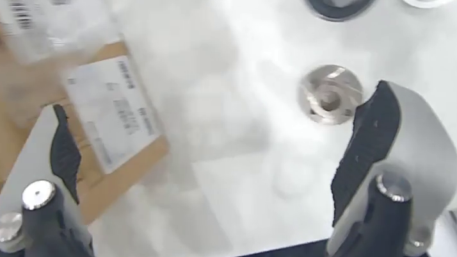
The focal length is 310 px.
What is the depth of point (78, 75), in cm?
27.7
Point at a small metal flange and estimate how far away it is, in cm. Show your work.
Position in the image: (329, 95)
Endpoints: (299, 94), (363, 94)
Span in pixels = 363 - 299 = 64 px
Physical span: about 5.8 cm
Depth = focal length * physical span / span in pixels = 310 * 5.8 / 64 = 28.1 cm
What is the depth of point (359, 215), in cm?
7.2
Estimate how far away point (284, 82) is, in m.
0.299
